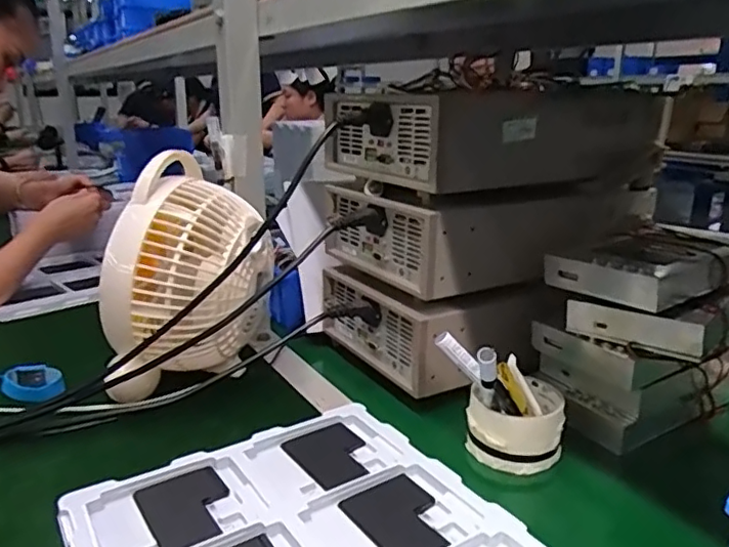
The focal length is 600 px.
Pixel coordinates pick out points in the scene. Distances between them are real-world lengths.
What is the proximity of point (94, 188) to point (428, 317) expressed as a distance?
0.638 m

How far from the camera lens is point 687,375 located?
58.4 cm

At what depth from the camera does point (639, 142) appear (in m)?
0.683

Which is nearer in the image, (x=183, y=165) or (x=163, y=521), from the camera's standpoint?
(x=163, y=521)

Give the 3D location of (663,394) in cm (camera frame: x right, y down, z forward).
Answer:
(28.4, 11.5, 57.2)

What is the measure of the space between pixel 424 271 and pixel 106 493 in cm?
33.0

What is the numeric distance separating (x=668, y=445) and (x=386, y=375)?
29.1 centimetres

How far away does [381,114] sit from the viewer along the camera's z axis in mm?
610

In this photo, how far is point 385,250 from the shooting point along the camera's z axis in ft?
2.139

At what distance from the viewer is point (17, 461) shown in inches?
20.97

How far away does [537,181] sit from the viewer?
61.2 cm

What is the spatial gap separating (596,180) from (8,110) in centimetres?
217.3

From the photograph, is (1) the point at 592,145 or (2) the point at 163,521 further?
(1) the point at 592,145

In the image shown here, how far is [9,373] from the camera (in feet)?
2.101

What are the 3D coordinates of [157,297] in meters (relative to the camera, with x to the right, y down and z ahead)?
(-0.198, 0.023, 0.576)

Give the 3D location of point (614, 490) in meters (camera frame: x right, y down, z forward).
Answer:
(0.237, 0.205, 0.570)

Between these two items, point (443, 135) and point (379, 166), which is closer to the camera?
point (443, 135)

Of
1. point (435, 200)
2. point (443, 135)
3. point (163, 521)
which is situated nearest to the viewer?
point (163, 521)

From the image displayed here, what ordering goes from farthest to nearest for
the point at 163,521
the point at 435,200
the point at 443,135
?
the point at 435,200 > the point at 443,135 > the point at 163,521

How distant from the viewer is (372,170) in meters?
0.656

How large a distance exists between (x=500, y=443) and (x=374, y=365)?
0.193m

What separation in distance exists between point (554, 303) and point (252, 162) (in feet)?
1.308

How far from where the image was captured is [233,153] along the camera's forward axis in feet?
2.394
